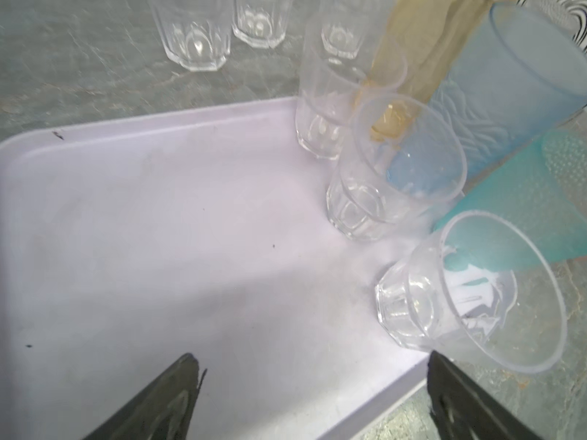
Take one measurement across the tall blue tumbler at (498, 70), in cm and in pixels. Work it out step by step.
Physical size: about 7.3 cm
Edges: (475, 33), (537, 133)
Size in pixels = sqrt((537 - 475)^2 + (133 - 33)^2) = 118 px
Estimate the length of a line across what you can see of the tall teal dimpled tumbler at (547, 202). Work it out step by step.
Physical size: about 8.0 cm
Edges: (535, 245), (569, 132)
Size in pixels = sqrt((569 - 535)^2 + (245 - 132)^2) = 118 px
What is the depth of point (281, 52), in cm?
30.7
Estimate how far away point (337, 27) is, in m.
0.206
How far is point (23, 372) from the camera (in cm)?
13.9
